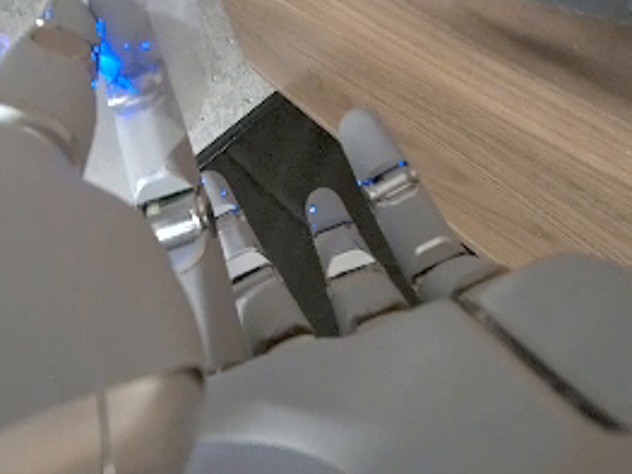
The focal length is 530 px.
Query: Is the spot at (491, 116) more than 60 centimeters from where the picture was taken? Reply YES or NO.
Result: NO
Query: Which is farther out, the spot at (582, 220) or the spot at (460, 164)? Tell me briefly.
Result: Probably the spot at (460, 164).
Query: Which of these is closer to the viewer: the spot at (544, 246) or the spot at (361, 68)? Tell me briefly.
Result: The spot at (544, 246) is nearer.
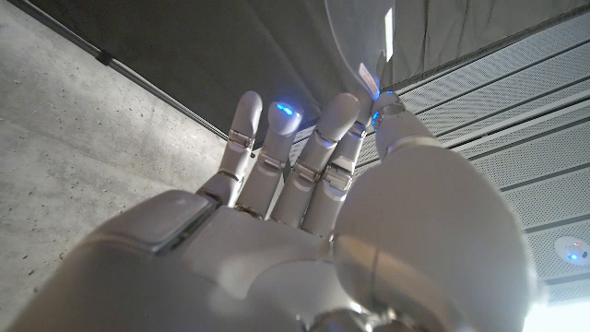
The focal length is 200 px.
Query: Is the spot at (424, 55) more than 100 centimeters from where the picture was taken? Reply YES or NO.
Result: NO
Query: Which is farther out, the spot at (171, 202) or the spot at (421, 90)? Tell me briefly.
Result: Probably the spot at (421, 90).
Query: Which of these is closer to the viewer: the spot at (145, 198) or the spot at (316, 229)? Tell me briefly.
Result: The spot at (316, 229) is nearer.
